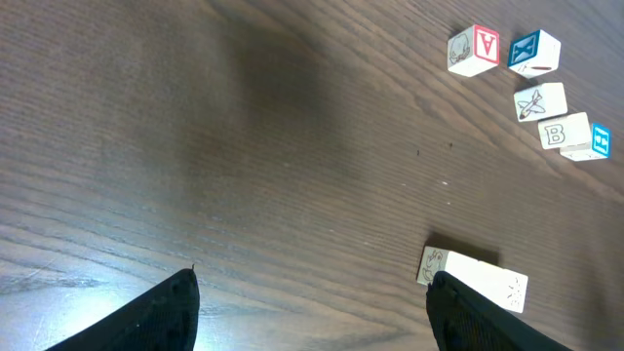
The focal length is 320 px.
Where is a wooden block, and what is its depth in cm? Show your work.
Position in the image: (540, 101)
Opposite edges: (537, 85), (543, 118)
Span in pixels = sqrt((543 - 537)^2 + (118 - 85)^2) = 34 px
Real span: about 3.1 cm
Depth = focal length * real span / span in pixels = 320 * 3.1 / 34 = 29.2 cm
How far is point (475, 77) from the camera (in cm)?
30.1
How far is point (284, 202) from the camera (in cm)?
22.2
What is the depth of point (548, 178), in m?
0.330
